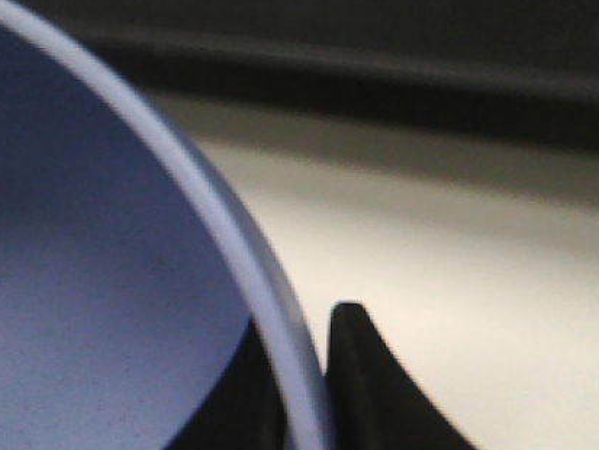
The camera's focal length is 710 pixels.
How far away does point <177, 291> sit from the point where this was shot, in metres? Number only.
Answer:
0.154
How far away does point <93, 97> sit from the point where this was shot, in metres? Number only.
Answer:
0.129
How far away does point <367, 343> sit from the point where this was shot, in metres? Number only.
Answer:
0.099
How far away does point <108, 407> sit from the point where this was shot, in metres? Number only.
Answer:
0.159
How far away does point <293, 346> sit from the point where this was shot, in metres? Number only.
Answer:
0.097
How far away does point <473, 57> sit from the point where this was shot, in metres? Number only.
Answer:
0.280
